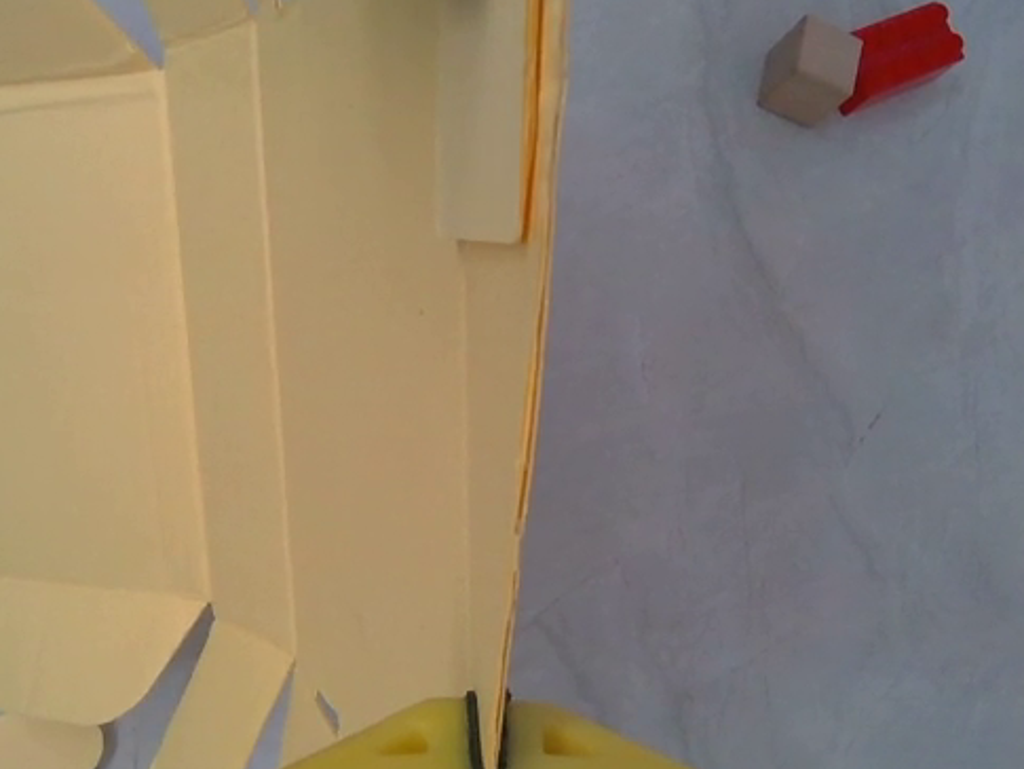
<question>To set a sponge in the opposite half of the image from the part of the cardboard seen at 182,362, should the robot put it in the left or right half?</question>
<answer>Right</answer>
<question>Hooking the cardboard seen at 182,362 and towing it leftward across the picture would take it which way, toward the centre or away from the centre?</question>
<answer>Away from the centre</answer>
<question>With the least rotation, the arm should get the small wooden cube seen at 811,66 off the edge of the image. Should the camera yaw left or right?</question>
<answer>Left</answer>
